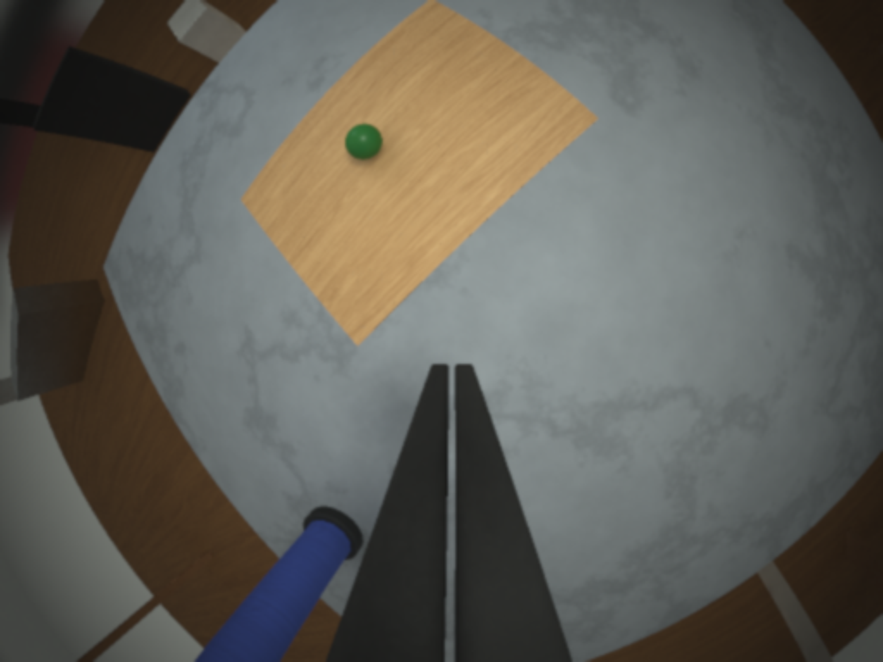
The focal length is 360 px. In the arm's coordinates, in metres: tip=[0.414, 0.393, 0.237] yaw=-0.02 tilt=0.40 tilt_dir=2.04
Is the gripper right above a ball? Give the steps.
Ball: at (363, 142)
Where the gripper would land: (499, 305)
Error right in the image ~ -0.129 m
Error up in the image ~ 0.165 m
Image right, in the arm's axes = (cos(yaw), sin(yaw)) = (cos(-0.02), sin(-0.02)) = (1.000, -0.020)
Image up, in the arm's axes = (-sin(yaw), cos(yaw)) = (0.020, 1.000)
Move = error right * image right + error up * image up = -0.129 * (1.000, -0.020) + 0.165 * (0.020, 1.000) = (-0.126, 0.168) m
Target = tip + move = (0.414, 0.393) + (-0.126, 0.168) = (0.288, 0.561) m
Distance to move = sqrt((-0.126)**2 + 0.168**2) = 0.210 m
Lined up (within 0.02 m)? 0.210 >= 0.02, so no
